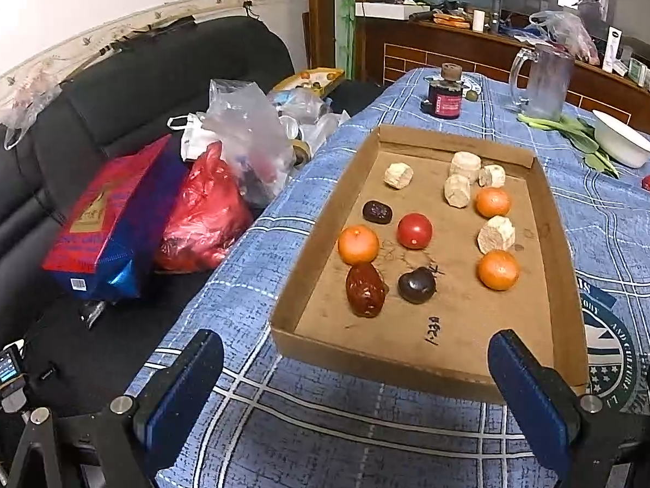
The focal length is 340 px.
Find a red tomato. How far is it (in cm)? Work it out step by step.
Pixel: (414, 229)
Endpoints: (414, 212), (414, 249)
Size in the image = 249 - 212 = 37 px
True size ≈ 3.1 cm
Distance from the camera = focal length · true size / size in the image = 340 · 3.1 / 37 = 28.5 cm
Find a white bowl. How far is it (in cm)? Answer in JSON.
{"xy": [623, 143], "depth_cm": 41.0}
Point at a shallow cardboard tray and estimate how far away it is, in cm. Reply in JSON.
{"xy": [399, 347], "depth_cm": 21.8}
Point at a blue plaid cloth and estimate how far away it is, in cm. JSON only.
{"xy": [314, 470], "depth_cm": 14.8}
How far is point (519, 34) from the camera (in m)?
0.957
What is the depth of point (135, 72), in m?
0.758
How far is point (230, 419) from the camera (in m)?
0.162
